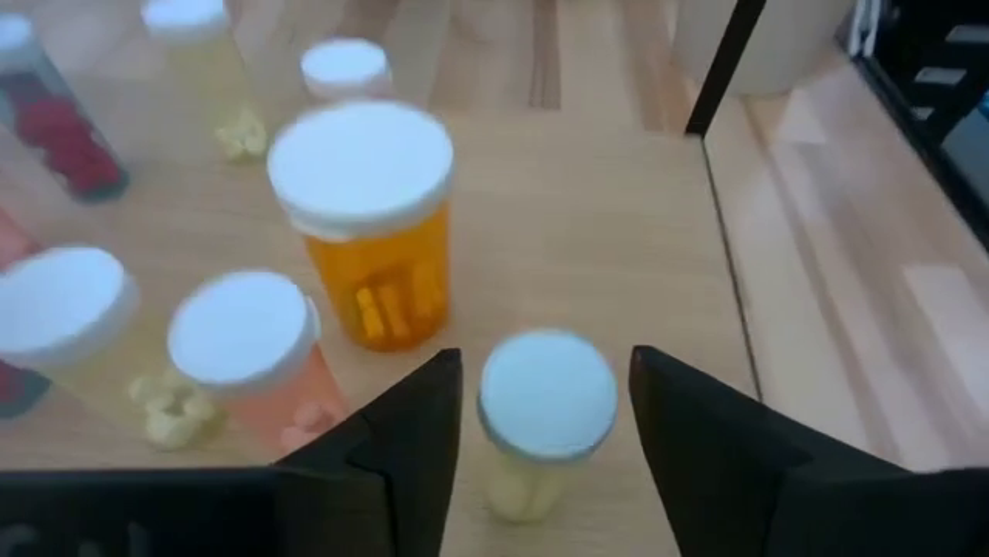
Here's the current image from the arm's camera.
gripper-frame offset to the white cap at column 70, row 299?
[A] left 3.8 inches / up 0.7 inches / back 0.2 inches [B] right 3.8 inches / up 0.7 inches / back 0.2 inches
A
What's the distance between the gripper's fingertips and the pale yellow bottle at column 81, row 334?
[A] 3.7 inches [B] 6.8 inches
A
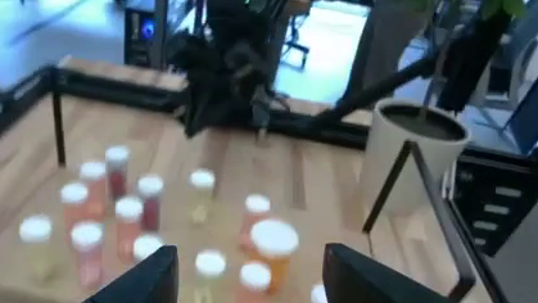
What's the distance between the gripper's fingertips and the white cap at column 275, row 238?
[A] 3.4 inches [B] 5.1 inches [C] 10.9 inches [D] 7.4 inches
C
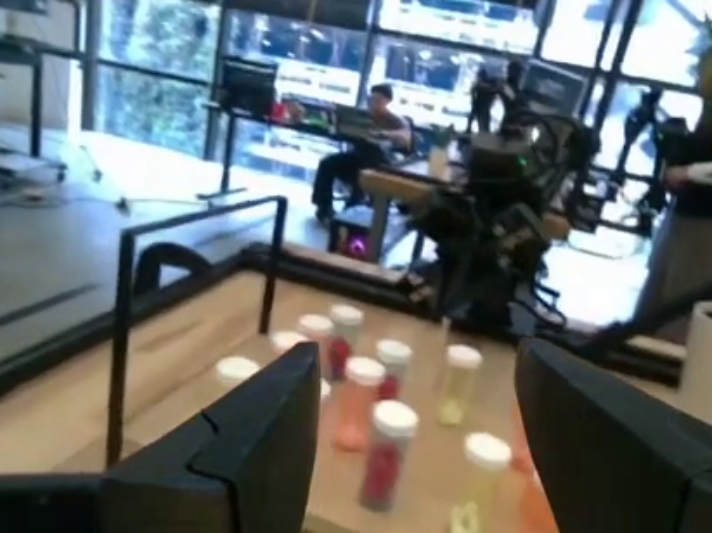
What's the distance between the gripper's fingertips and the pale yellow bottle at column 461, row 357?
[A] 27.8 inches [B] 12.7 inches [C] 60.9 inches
B
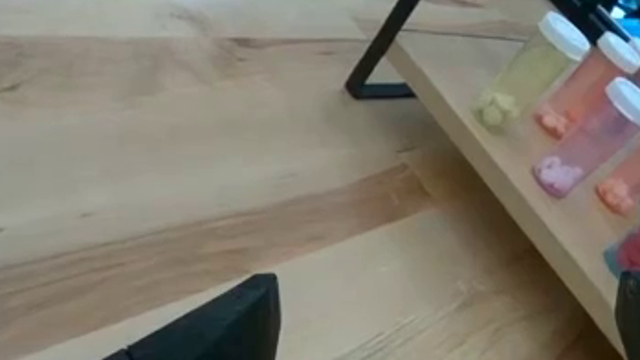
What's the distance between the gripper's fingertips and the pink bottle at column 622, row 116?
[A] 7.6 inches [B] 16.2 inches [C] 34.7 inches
A
